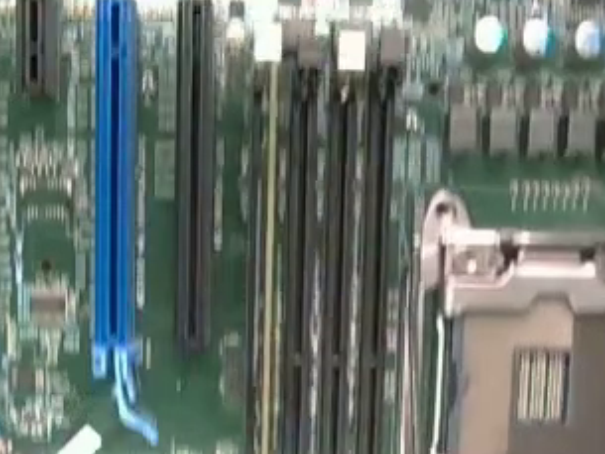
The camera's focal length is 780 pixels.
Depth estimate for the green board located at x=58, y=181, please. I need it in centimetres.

Around 20.7cm.

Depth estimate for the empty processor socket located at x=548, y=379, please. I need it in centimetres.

Around 21.7cm.

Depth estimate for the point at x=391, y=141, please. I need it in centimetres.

Around 21.2cm.

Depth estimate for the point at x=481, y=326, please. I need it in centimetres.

Around 21.4cm.

